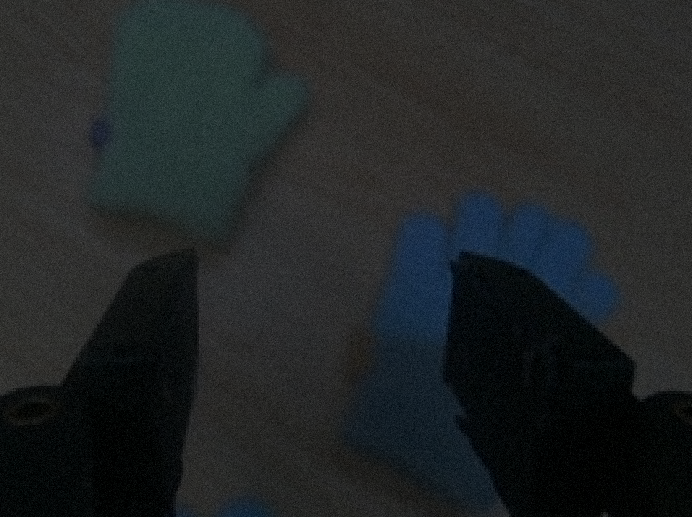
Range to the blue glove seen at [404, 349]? 9.1 inches
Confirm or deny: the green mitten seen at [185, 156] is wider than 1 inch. yes
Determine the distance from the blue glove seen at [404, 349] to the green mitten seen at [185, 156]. 4.4 inches
